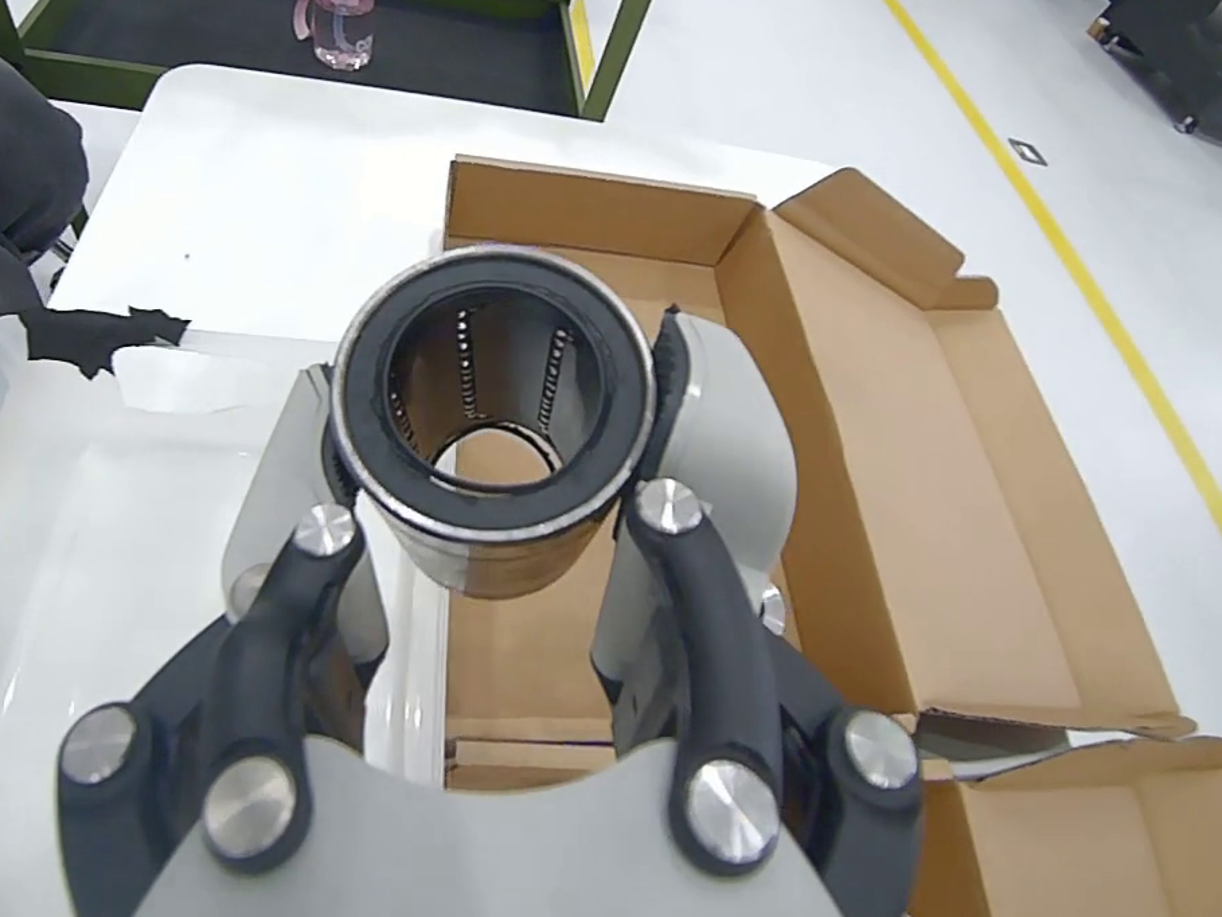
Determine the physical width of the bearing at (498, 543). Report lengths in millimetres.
The bearing at (498, 543) has a width of 53 millimeters.
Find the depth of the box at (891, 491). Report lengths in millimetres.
The distance from the camera to the box at (891, 491) is 343 millimeters.
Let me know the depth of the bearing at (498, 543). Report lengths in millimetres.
From the viewpoint of this photo, the bearing at (498, 543) is 98 millimeters away.
